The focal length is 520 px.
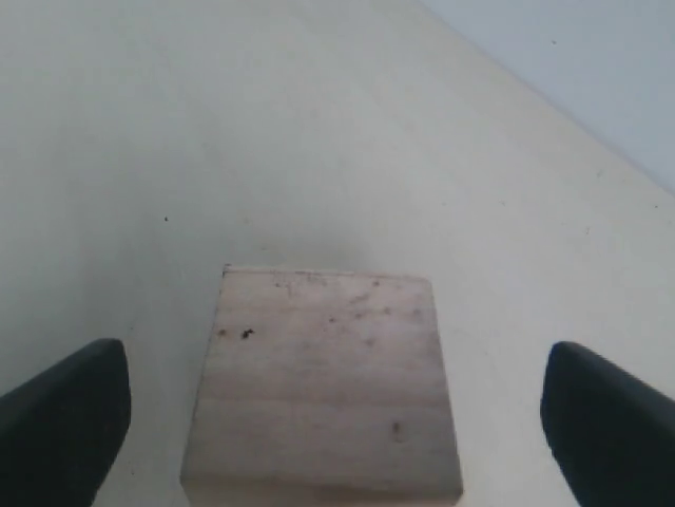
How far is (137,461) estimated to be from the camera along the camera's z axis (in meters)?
0.175

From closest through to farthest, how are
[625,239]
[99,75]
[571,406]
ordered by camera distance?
1. [571,406]
2. [625,239]
3. [99,75]

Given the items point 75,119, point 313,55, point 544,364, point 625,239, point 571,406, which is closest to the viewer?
point 571,406

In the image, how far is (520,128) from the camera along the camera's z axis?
1.062 feet

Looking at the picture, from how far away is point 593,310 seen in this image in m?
0.231

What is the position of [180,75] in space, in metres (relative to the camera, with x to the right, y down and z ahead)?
(-0.101, -0.102, 0.339)

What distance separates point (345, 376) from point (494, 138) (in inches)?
8.89

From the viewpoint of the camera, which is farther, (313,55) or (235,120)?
(313,55)

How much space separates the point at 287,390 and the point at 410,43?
12.71 inches

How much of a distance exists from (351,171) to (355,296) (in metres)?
0.149

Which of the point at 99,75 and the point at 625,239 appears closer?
the point at 625,239

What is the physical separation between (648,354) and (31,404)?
0.731ft

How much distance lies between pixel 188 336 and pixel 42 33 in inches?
10.97

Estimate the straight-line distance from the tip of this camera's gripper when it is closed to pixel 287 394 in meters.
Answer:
0.016

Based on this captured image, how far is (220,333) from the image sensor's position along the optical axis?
13.9cm

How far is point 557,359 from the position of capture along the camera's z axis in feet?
0.375

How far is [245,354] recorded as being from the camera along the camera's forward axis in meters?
0.134

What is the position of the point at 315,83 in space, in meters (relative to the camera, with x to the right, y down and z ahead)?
(-0.013, -0.098, 0.343)

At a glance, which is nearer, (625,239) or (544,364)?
(544,364)

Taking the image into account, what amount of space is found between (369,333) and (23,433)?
80 millimetres

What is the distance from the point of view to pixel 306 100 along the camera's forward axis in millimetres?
329

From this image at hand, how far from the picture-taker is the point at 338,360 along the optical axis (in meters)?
0.133

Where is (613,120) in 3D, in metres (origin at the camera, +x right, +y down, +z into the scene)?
(0.161, -0.065, 0.305)

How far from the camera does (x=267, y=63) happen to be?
0.356 m

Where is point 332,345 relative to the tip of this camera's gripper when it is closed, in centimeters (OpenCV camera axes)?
(0.0, -0.3, 1.5)

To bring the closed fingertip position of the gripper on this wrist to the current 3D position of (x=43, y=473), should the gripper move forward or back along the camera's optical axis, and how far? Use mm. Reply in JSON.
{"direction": "back", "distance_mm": 33}

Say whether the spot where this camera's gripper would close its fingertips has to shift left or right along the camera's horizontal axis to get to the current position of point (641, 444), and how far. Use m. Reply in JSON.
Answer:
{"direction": "right", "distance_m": 0.051}
